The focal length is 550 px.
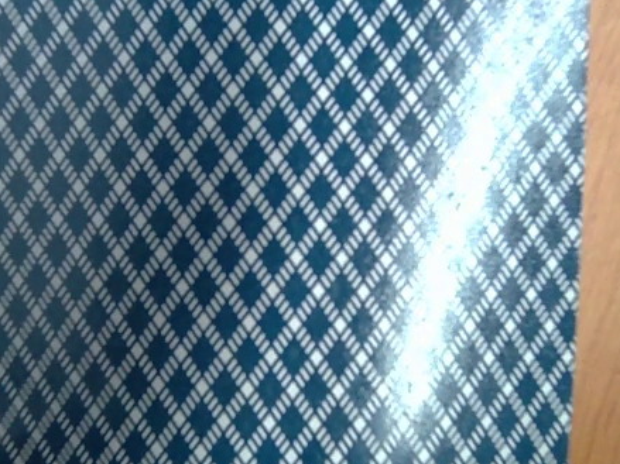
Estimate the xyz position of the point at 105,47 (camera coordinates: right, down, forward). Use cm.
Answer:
(-2.0, -1.8, 5.2)

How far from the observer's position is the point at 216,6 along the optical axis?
0.052m

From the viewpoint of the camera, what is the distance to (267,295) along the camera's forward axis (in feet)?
0.165

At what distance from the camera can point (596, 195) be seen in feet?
0.487

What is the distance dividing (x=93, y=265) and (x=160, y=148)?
13 millimetres

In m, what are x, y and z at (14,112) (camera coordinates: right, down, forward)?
(-0.029, -0.012, 0.052)

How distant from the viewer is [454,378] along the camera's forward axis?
5.2 centimetres

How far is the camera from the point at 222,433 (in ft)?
0.162

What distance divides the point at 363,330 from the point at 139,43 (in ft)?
0.113

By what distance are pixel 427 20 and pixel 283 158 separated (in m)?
0.019

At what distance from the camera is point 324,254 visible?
51 mm

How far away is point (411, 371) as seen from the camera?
0.051 metres

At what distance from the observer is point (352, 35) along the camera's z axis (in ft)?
0.170

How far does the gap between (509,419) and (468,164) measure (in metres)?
0.024

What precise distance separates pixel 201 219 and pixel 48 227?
15mm

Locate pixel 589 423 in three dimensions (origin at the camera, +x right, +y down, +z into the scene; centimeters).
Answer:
(7.3, 5.1, 15.1)

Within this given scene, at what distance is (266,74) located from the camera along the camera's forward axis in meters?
0.051
